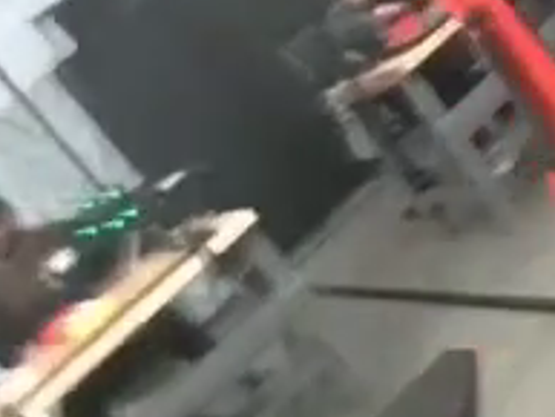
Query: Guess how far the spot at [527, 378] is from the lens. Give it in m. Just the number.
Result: 2.87
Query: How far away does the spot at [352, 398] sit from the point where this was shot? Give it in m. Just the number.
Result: 3.61
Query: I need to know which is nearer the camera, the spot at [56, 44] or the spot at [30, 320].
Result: spot at [30, 320]
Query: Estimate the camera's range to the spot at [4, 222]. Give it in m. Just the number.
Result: 3.76
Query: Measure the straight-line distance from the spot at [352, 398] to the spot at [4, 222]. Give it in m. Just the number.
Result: 1.46
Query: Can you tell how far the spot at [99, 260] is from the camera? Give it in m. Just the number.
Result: 3.46
